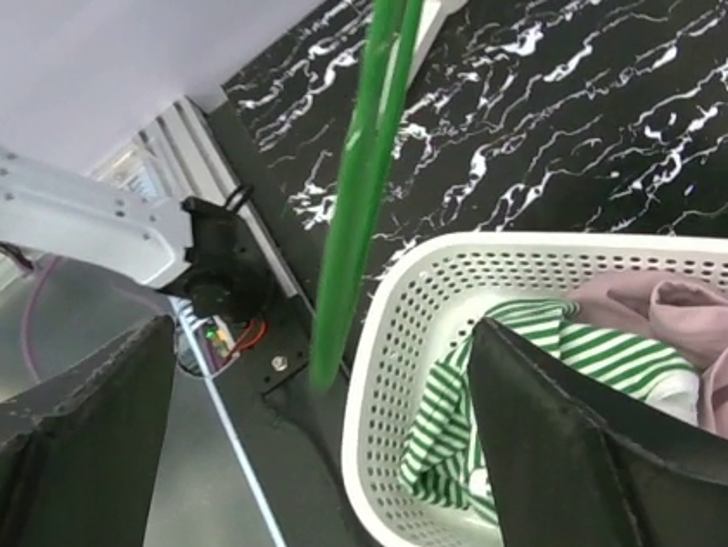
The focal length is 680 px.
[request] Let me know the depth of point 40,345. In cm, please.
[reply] approx. 79.9cm
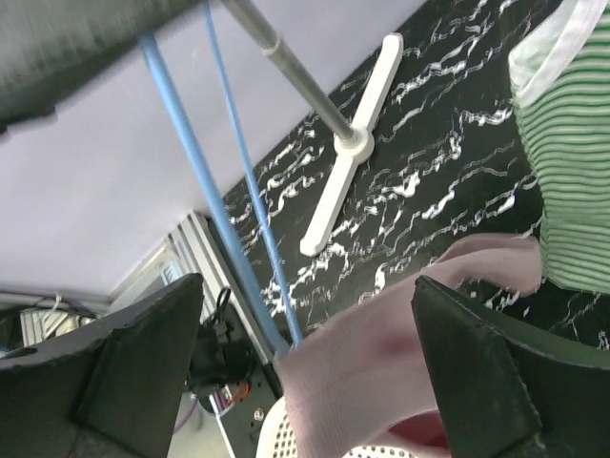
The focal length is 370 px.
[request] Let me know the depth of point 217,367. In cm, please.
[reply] approx. 49.0cm
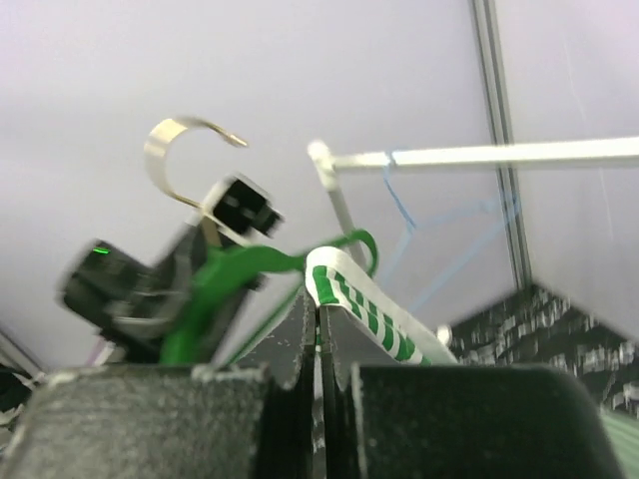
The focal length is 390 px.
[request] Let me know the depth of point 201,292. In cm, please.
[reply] approx. 22.6cm
